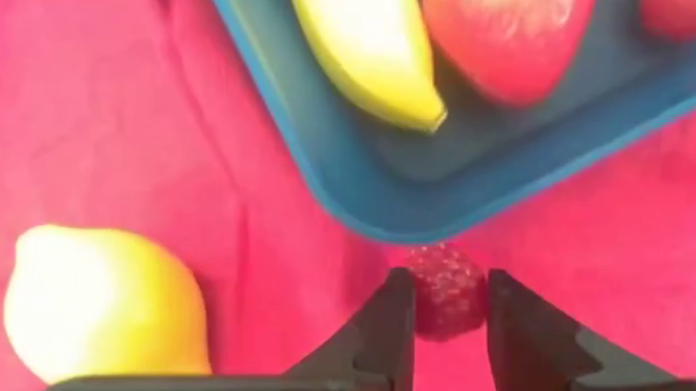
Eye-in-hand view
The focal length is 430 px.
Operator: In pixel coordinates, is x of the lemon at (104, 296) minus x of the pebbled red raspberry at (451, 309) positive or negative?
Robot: Negative.
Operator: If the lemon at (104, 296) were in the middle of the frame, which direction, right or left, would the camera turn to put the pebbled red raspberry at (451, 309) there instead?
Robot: Right.
